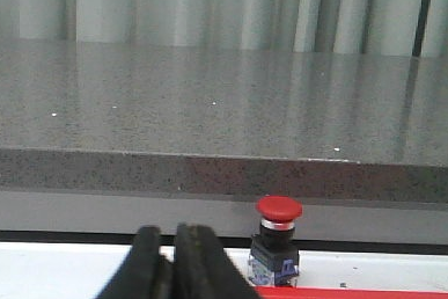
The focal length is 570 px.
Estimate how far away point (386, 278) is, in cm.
51.7
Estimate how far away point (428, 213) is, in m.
0.553
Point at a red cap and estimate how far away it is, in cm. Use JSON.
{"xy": [276, 209], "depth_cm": 46.8}
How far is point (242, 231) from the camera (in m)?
0.562
